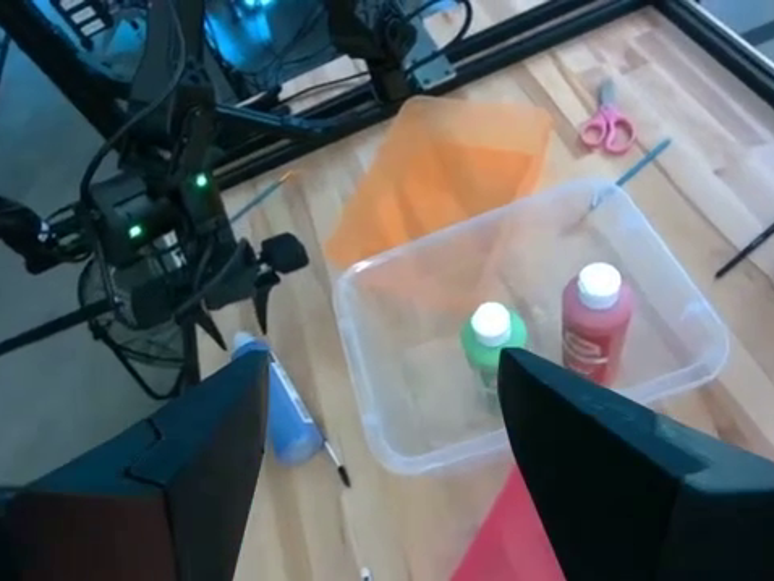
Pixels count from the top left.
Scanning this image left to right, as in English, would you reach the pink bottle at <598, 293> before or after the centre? After.
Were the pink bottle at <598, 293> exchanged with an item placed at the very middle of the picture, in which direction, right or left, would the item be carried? Right.
